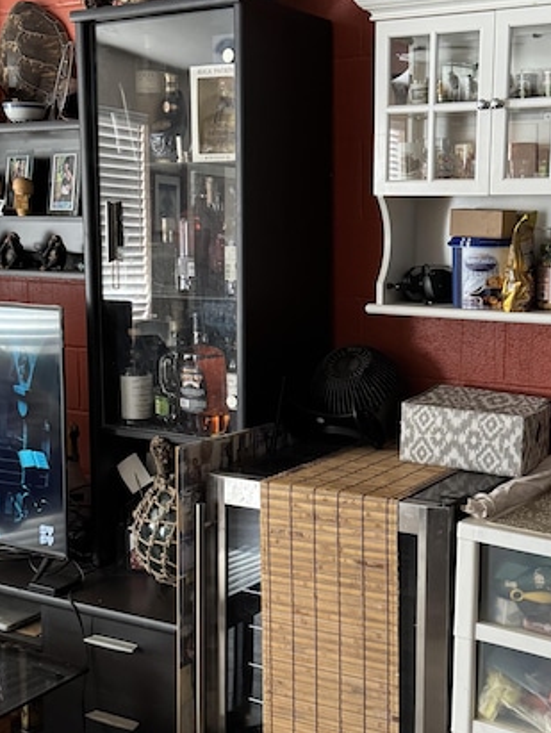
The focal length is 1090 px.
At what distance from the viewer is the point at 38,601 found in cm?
269

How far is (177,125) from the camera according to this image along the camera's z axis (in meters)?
2.63

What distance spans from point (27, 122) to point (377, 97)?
1.05 meters

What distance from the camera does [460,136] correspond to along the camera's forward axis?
2.44m

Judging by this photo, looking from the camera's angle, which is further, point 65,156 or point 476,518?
point 65,156

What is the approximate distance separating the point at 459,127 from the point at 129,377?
1019 mm

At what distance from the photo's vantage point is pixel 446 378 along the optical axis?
2.67 meters

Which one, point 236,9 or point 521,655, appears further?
point 236,9

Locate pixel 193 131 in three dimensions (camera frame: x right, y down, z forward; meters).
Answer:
(-0.19, -0.56, 2.60)

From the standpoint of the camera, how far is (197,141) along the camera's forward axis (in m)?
2.59

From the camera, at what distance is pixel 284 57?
2.56m

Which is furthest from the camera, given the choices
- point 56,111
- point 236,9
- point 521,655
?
point 56,111

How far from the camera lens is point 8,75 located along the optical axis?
10.2 ft

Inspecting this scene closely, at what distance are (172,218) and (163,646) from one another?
101cm

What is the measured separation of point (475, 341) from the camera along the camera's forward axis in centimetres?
261

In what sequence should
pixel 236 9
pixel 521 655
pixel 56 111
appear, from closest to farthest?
pixel 521 655 → pixel 236 9 → pixel 56 111

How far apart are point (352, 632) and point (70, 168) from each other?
1602 mm

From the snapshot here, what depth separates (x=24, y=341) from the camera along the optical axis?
2743mm

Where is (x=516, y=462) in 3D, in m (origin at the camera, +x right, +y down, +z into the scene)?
(0.51, 0.20, 2.28)

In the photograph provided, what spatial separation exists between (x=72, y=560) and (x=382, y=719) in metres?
1.02

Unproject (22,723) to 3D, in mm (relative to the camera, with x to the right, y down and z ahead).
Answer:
(-640, 904, 2778)

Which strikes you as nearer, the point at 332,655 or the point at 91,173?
the point at 332,655

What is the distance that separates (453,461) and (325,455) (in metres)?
0.31
